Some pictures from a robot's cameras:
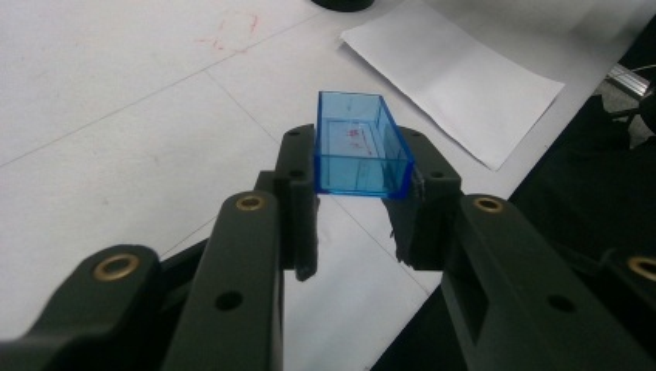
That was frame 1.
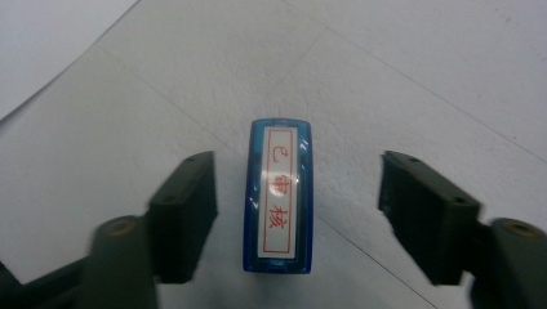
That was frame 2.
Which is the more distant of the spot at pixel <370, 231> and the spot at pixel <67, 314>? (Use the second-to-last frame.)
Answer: The spot at pixel <370, 231>.
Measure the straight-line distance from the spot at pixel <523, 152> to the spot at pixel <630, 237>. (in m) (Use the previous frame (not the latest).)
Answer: 0.094 m.
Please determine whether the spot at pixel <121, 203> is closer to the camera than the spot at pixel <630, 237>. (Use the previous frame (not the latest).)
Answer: Yes.
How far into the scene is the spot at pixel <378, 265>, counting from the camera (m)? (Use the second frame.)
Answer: 0.128 m.
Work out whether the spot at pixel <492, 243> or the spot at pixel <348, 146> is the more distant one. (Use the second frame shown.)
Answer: The spot at pixel <348, 146>.
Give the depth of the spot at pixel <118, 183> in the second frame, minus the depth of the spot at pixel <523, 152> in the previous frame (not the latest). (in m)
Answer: -0.097 m.
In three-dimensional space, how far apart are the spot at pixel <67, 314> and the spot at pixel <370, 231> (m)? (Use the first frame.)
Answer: 0.154 m.
